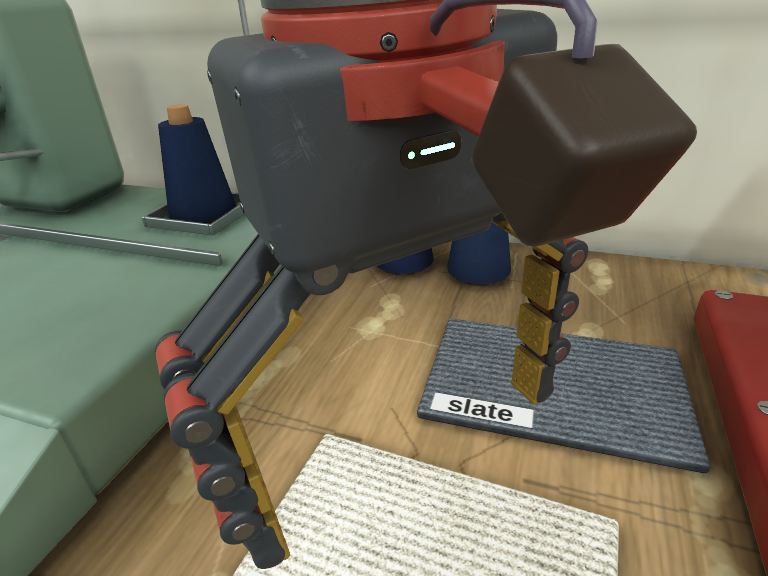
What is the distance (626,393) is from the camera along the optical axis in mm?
391

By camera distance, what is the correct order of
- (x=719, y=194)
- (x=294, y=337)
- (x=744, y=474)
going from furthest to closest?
(x=719, y=194) > (x=294, y=337) > (x=744, y=474)

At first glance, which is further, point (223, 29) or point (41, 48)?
point (223, 29)

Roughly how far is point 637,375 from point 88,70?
0.644m

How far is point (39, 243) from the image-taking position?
1.673 ft

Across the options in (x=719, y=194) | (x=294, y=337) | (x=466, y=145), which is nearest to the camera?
(x=466, y=145)

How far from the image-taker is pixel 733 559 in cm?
28.7

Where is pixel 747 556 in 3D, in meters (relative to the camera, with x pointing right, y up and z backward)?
(0.208, -0.154, -0.288)

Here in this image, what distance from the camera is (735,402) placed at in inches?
13.65

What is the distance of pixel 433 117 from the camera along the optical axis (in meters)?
0.132

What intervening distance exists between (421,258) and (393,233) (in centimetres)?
43.2

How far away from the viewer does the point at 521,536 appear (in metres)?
0.295

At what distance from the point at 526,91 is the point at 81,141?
625 millimetres

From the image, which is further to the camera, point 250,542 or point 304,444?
point 304,444

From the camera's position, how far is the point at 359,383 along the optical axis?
42.8cm

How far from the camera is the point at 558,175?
2.93 inches

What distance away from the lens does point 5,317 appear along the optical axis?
1.289ft

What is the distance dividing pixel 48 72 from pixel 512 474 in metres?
0.586

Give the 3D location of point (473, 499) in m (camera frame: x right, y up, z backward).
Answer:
(0.056, -0.133, -0.318)

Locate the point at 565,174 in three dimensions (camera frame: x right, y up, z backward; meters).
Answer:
(0.026, 0.017, -0.073)

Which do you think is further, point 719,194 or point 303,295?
point 719,194

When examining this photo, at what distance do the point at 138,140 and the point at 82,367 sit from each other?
53.7 centimetres

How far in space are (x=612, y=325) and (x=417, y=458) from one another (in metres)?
0.246
